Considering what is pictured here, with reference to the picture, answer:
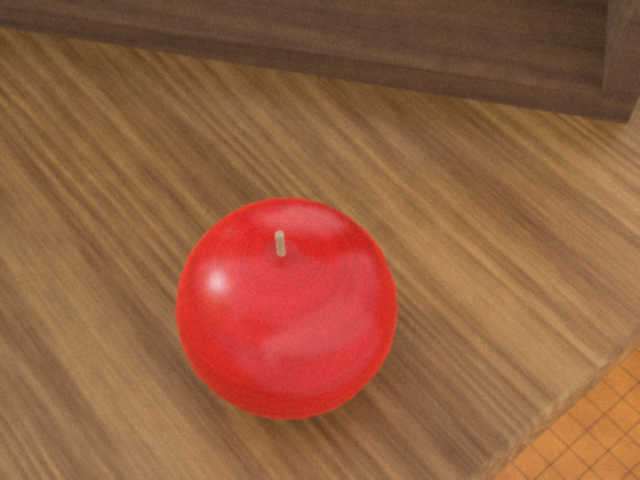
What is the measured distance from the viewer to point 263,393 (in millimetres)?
255

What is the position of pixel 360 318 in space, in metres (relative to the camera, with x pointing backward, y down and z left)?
(-0.254, 0.023, -0.012)

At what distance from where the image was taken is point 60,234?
340mm

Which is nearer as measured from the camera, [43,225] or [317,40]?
[43,225]

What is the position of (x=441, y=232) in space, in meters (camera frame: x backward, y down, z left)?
(-0.337, -0.003, -0.048)

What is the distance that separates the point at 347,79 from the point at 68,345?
167mm

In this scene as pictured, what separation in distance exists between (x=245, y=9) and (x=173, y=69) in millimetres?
43

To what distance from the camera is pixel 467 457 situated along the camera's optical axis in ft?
0.941

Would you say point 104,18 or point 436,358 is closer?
point 436,358

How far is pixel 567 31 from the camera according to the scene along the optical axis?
377 millimetres

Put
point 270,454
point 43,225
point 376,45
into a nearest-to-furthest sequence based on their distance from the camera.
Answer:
1. point 270,454
2. point 43,225
3. point 376,45

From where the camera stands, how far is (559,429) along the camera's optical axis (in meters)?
1.180

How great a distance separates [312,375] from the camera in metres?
0.251

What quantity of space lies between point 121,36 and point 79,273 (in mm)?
123

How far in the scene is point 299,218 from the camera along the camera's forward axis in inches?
10.34

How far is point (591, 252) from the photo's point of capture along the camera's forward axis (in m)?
0.330

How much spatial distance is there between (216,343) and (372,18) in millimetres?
193

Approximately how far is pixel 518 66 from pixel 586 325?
0.390ft

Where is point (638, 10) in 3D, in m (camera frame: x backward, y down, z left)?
(-0.316, -0.085, -0.118)

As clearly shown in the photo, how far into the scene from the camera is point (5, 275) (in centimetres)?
33.0

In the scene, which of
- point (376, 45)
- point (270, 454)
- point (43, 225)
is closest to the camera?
point (270, 454)

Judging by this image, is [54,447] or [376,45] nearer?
[54,447]

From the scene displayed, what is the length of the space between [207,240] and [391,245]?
0.300ft
